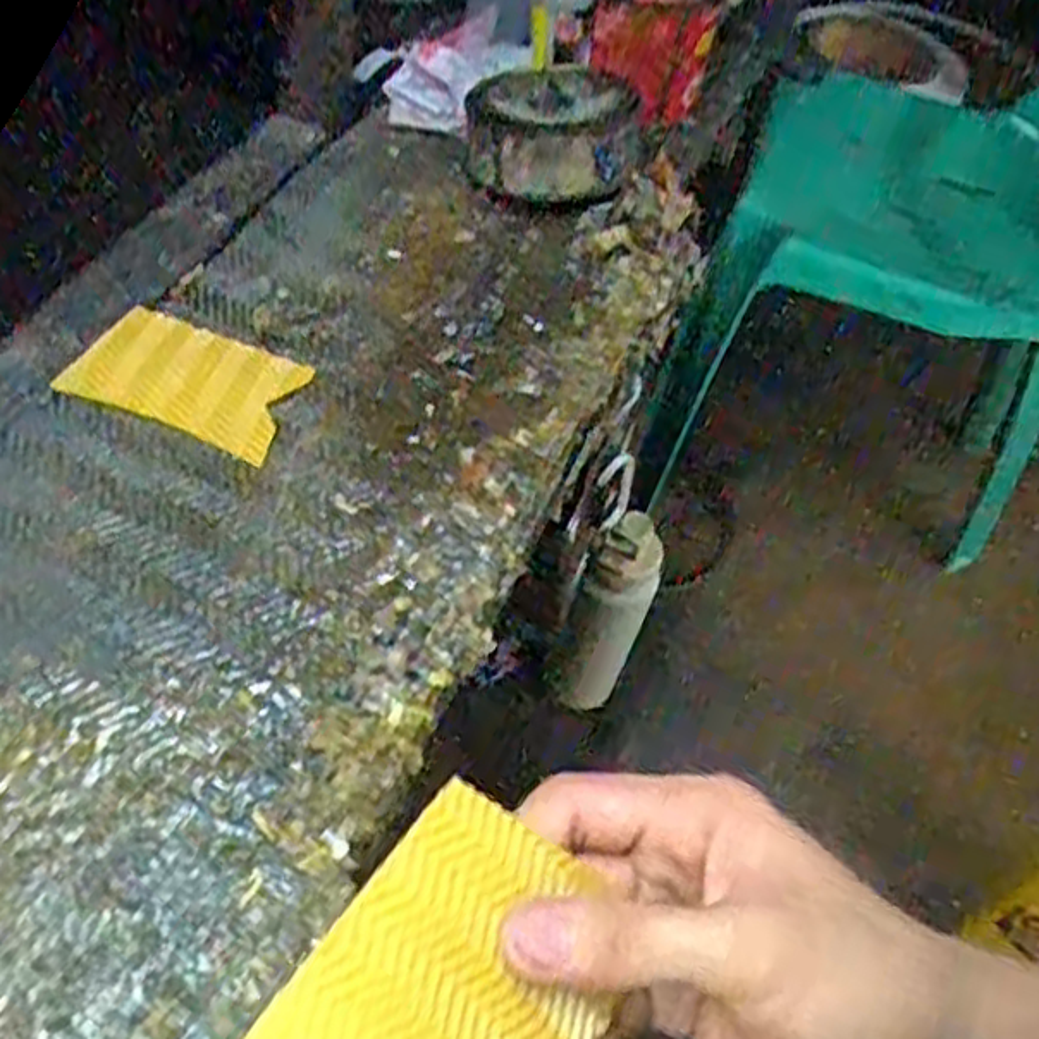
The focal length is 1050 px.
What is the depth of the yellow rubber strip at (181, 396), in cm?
51.3
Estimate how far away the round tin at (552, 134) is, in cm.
63.6
